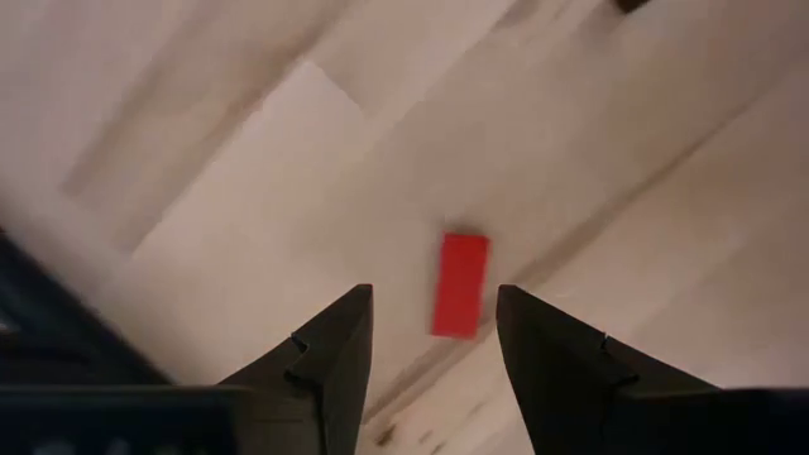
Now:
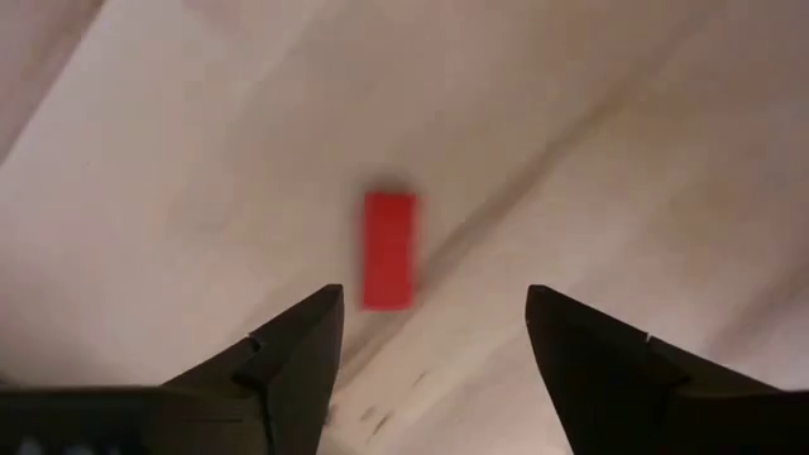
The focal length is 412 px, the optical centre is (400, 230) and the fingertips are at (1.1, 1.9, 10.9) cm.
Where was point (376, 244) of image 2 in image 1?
[450, 278]
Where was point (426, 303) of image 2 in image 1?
[489, 337]
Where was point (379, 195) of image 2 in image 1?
[457, 236]
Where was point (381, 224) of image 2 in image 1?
[455, 261]
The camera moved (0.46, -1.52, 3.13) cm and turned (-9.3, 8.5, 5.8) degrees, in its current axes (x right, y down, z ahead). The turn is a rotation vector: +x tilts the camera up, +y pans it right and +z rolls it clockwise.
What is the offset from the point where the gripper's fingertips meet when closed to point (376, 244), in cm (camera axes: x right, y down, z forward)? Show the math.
Match in image 1: (450, 278)
Lens distortion: small
With the camera's turn undone = (450, 278) rotated by (9.3, -8.5, -5.8) degrees = (390, 209)
Parallax in y = 209 - 244 = -35 px
Pixels from centre = 209 - 230 = -21 px
Depth = (focal length * move down - pixels from centre * move ahead) / parallax = (412 * (-1.52) - (-21) * 3.13) / (-35) = (-626.24 - (-65.73)) / (-35) = -560.51 / (-35) = 16.0 cm
Right of the camera = (x - centre x) * depth / focal length = (376 - 400) * 16.0 / 412 = -0.9 cm
Down from the camera = (y - centre y) * depth / focal length = (244 - 230) * 16.0 / 412 = 0.5 cm
Offset = (right, down, depth) - fingertips = (-0.9, 0.5, 16.0) - (1.1, 1.9, 10.9) = (-2.0, -1.4, 5.1) cm
Between the fingers? no
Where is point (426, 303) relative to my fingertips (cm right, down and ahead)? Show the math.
Match in image 1: (489, 337)
Lens distortion: small
With the camera's turn undone = (489, 337) rotated by (9.3, -8.5, -5.8) degrees = (432, 260)
Parallax in y = 260 - 303 = -43 px
Pixels from centre = 260 - 230 = 30 px
Depth = (focal length * move down - pixels from centre * move ahead) / parallax = (412 * (-1.52) - 30 * 3.13) / (-43) = (-626.24 - 93.9) / (-43) = -720.14 / (-43) = 16.7 cm
Right of the camera = (x - centre x) * depth / focal length = (426 - 400) * 16.7 / 412 = 1.1 cm
Down from the camera = (y - centre y) * depth / focal length = (303 - 230) * 16.7 / 412 = 3.0 cm
Offset = (right, down, depth) - fingertips = (1.1, 3.0, 16.7) - (1.1, 1.9, 10.9) = (0.0, 1.1, 5.8) cm
Between the fingers? no
